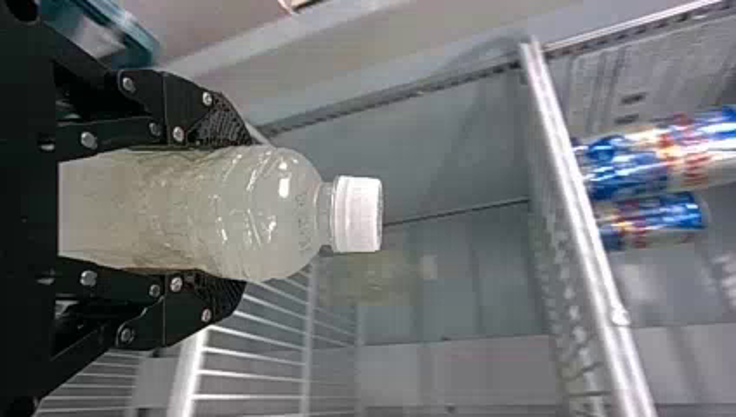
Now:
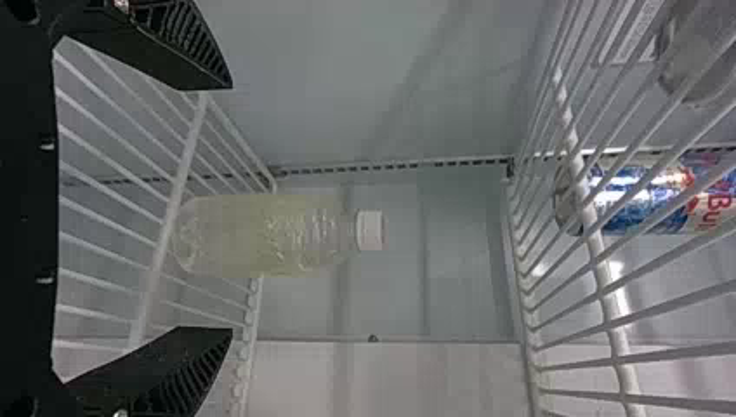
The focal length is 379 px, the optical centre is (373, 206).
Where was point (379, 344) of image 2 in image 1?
[451, 342]
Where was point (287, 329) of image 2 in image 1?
[384, 338]
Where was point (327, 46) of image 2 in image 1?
[389, 159]
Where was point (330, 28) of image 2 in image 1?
[390, 151]
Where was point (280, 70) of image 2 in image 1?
[362, 174]
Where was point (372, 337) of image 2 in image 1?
[444, 339]
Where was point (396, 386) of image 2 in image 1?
[464, 371]
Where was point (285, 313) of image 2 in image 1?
[381, 327]
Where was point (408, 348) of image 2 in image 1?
[470, 344]
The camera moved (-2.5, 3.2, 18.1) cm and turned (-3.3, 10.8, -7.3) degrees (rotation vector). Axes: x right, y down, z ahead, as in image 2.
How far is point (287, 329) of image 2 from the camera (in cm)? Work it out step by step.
In image 1: (384, 338)
Lens distortion: small
Without the rotation = (384, 338) rotated by (3.3, -10.8, 7.3) degrees = (297, 312)
Disparity in y = 312 − 329 = -17 px
Pixels from centre = 312 − 206 = 106 px
Depth = (focal length × move down − pixels from centre × move ahead) / disparity = (379 × 3.2 − 106 × 18.1) / (-17) = (1212.8 − 1918.6) / (-17) = -705.8 / (-17) = 41.5 cm
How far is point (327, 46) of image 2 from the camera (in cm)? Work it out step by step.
In image 1: (389, 159)
Lens distortion: small
Without the rotation = (389, 159) rotated by (3.3, -10.8, 7.3) degrees = (325, 134)
Disparity in y = 134 − 46 = 88 px
Pixels from centre = 134 − 206 = -72 px
Depth = (focal length × move down − pixels from centre × move ahead) / disparity = (379 × 3.2 − (-72) × 18.1) / 88 = (1212.8 − (-1303.2)) / 88 = 2516 / 88 = 28.6 cm
